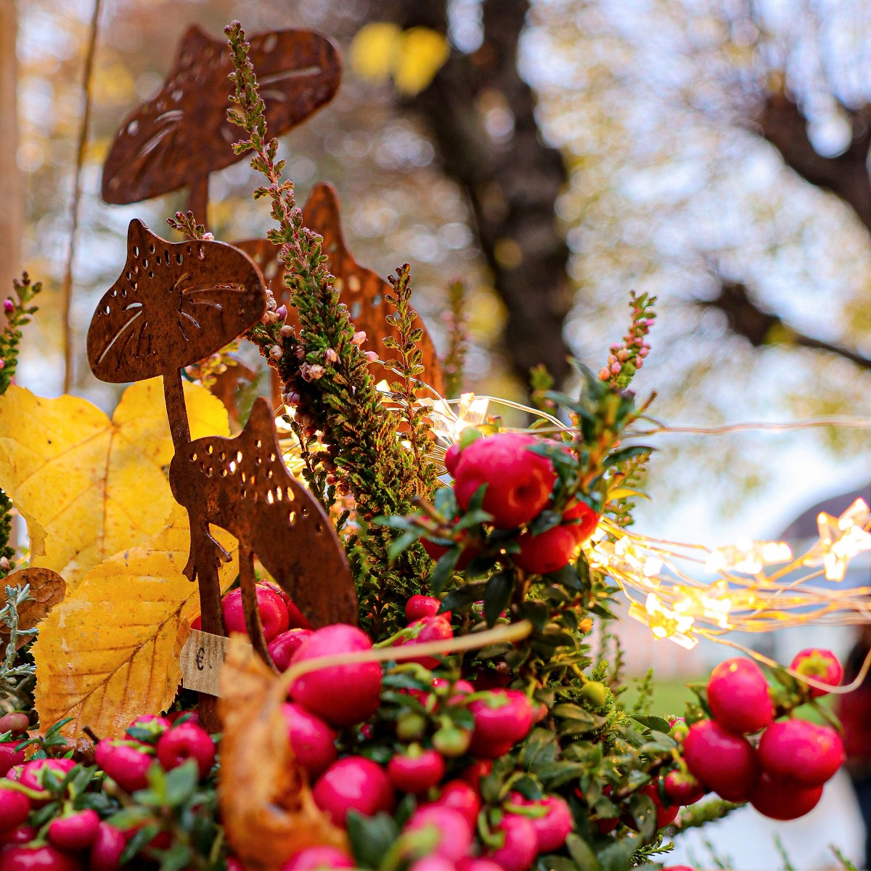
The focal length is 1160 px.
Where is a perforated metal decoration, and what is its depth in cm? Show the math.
Pixel: (174, 338)
Edges: (136, 223), (265, 655)
Apparent size = √((265 − 136)² + (655 − 223)²) = 451 px
True size ≈ 6.0 cm
Depth = focal length × true size / apparent size = 1160 × 6.0 / 451 = 15.4 cm
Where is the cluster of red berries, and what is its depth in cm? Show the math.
Pixel: (514, 499)
Edges: (461, 440), (570, 558)
Apparent size = √((570 − 461)² + (558 − 440)²) = 161 px
True size ≈ 1.9 cm
Depth = focal length × true size / apparent size = 1160 × 1.9 / 161 = 13.7 cm
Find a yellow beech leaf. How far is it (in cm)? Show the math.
Pixel: (121, 635)
Edges: (46, 727), (212, 527)
Apparent size = √((212 − 46)² + (727 − 527)²) = 260 px
True size ≈ 3.6 cm
Depth = focal length × true size / apparent size = 1160 × 3.6 / 260 = 16.1 cm
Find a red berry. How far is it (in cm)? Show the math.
Pixel: (338, 680)
Edges: (328, 626), (347, 724)
Apparent size = √((347 − 328)² + (724 − 626)²) = 100 px
True size ≈ 1.1 cm
Depth = focal length × true size / apparent size = 1160 × 1.1 / 100 = 12.8 cm
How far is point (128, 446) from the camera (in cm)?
18.5
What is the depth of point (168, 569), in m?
0.164
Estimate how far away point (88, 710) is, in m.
0.158
